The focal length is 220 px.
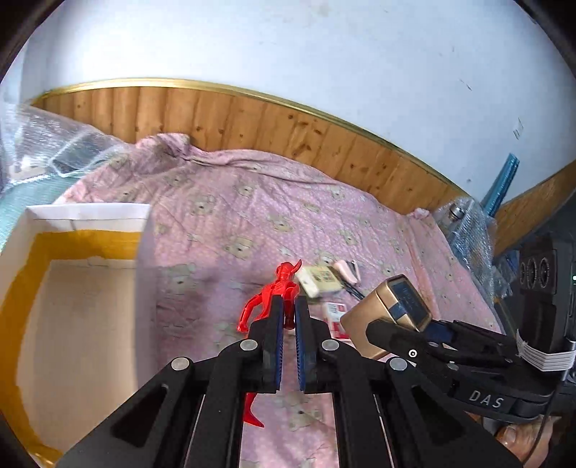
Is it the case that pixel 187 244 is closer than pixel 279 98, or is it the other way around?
pixel 187 244

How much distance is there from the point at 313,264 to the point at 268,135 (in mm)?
377

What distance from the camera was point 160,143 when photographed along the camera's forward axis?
465 millimetres

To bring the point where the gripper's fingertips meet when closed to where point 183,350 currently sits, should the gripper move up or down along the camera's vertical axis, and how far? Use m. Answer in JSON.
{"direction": "down", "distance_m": 0.099}

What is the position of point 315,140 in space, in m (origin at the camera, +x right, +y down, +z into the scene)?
(0.080, -0.295, 0.582)

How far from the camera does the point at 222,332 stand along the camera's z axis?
271 mm

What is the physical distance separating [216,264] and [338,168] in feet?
1.61

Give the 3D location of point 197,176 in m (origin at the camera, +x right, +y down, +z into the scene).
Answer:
(-0.222, -0.165, 0.495)

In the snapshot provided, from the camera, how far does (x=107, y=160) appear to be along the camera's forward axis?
0.40m

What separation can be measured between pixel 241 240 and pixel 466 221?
986 millimetres

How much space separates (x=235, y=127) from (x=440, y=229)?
30.94 inches

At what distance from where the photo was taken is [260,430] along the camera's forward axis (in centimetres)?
19.0

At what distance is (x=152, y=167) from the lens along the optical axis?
0.44m

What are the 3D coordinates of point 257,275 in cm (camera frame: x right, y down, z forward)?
(-5.0, 5.2, 36.6)

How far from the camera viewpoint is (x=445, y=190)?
0.74 metres

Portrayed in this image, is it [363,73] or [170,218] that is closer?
[170,218]

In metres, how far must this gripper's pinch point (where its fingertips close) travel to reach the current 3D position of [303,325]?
0.04

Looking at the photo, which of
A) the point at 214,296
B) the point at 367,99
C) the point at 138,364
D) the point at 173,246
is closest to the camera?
the point at 138,364

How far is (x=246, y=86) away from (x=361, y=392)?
61.8 cm

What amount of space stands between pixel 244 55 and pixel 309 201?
0.44 meters

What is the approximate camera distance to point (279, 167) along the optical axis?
1.979 feet

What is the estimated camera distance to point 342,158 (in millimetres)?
630

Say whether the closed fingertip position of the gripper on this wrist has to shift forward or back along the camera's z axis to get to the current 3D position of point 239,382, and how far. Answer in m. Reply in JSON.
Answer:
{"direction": "back", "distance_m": 0.073}

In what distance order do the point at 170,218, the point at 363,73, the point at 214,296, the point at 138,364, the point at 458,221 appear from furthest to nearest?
the point at 458,221
the point at 363,73
the point at 170,218
the point at 214,296
the point at 138,364

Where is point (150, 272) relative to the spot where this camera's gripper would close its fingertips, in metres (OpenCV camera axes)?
(-0.166, 0.000, 0.098)

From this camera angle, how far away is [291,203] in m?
0.56

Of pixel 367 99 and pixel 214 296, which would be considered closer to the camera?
pixel 214 296
